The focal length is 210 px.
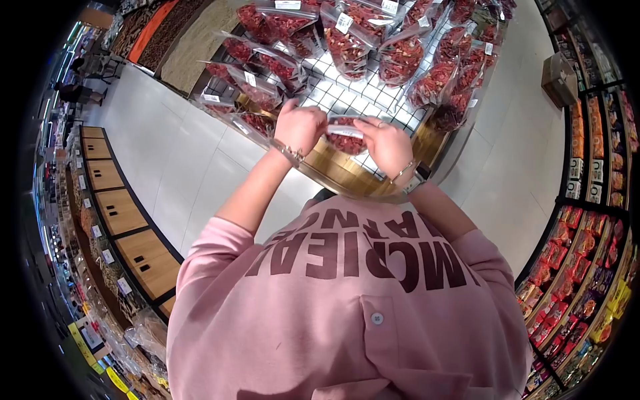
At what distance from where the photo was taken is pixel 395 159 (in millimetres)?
310

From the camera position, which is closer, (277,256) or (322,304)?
(322,304)

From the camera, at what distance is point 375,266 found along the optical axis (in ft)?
0.607

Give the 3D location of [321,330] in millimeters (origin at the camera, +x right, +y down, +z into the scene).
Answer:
(-9, 108, 144)

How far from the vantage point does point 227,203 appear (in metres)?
0.304

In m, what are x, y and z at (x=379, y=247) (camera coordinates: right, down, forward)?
(0.053, 0.056, 0.227)

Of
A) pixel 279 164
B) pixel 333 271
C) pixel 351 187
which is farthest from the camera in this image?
pixel 351 187

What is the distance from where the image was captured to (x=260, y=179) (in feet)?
0.993

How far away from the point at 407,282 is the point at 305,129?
25.2cm

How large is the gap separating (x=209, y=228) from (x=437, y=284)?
1.023 ft

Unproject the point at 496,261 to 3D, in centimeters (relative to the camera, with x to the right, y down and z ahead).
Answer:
(24.4, 9.4, 22.5)

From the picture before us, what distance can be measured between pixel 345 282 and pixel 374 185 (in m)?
0.482

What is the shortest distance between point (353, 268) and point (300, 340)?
82mm

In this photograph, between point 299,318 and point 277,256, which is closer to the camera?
point 299,318

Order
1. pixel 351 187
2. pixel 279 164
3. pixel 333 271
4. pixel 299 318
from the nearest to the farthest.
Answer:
pixel 299 318
pixel 333 271
pixel 279 164
pixel 351 187

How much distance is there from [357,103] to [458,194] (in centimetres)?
117.4

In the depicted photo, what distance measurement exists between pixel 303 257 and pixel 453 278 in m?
0.160

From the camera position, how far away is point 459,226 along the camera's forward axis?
28.4cm

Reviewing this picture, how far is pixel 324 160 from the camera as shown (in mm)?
650

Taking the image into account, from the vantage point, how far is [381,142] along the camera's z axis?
0.303 meters

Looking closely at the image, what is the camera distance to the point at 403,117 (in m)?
0.513

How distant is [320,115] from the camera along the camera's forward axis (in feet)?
1.017
